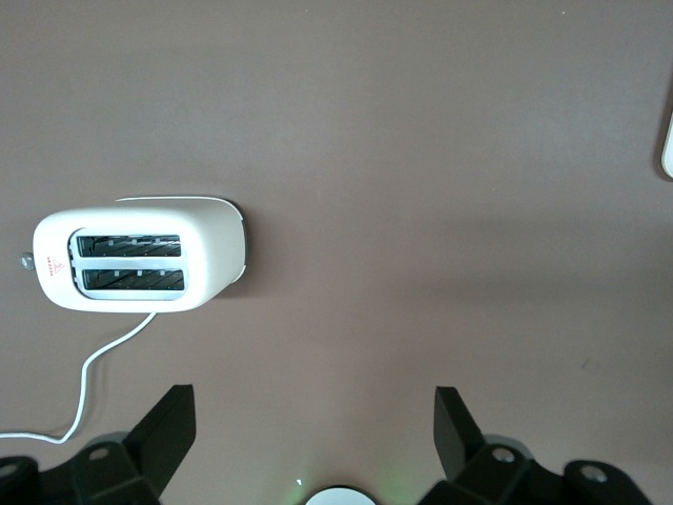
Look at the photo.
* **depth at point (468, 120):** 57.7 centimeters.
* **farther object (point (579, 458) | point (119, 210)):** Point (579, 458).
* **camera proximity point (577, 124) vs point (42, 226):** Point (42, 226).
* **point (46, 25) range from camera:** 58.7 centimeters.
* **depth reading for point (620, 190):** 58.3 centimeters.
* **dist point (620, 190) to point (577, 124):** 11.6 centimeters.
